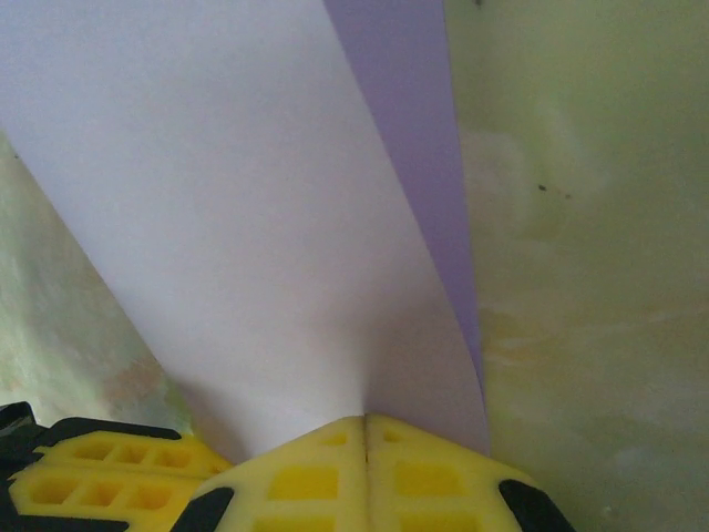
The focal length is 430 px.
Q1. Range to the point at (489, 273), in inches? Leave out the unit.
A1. 2.7

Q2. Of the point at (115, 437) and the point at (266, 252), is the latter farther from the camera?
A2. no

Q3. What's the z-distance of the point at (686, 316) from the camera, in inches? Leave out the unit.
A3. 2.2

